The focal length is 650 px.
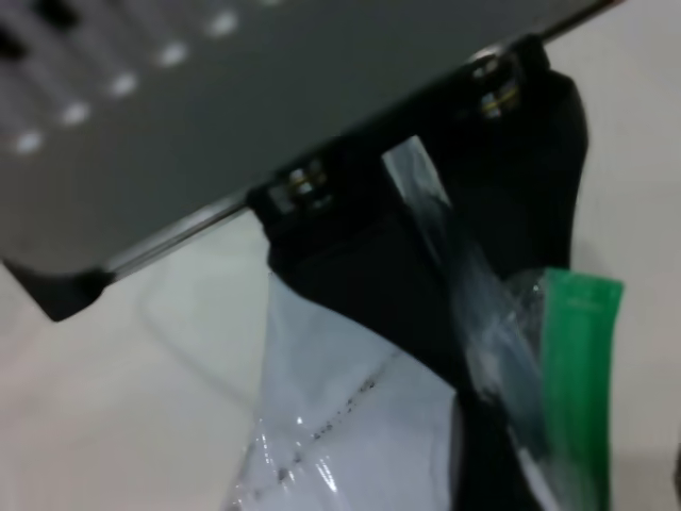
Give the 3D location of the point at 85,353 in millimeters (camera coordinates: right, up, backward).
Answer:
(-141, -53, -370)

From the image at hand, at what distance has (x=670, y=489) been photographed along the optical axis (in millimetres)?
289

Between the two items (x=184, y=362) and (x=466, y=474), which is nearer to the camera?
(x=466, y=474)

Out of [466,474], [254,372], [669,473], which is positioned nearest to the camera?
[466,474]

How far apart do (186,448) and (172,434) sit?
1.1 cm

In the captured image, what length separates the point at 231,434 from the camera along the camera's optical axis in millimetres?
336

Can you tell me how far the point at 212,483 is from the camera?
0.33 metres

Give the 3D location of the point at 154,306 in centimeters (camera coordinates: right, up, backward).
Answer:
(-10.3, -2.6, -37.1)

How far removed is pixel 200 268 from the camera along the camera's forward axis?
14.68 inches

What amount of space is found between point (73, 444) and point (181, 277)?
10.6 centimetres

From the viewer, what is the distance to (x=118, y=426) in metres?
0.35

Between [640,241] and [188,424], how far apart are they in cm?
25.0

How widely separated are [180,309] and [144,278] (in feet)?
0.10

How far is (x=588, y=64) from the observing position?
1.207ft

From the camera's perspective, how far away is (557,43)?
37.6cm

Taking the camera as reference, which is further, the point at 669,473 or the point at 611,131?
the point at 611,131

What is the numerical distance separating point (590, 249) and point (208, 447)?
22.1cm

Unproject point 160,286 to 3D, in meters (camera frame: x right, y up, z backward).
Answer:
(-0.101, -0.015, -0.374)

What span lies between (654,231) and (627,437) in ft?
0.34

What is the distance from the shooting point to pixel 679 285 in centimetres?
31.8

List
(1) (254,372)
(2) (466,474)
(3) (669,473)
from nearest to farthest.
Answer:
(2) (466,474), (3) (669,473), (1) (254,372)

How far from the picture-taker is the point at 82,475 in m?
0.35
